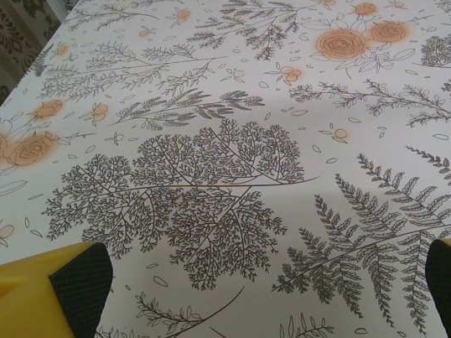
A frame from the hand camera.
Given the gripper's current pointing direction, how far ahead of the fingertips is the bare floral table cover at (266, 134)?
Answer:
That'd be 12.1 centimetres.
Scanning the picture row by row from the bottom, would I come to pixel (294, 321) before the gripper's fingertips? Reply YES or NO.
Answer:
YES.
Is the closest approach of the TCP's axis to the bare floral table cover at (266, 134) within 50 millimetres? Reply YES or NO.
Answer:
YES
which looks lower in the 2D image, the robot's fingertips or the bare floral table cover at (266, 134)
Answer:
The robot's fingertips are lower in the 2D image.
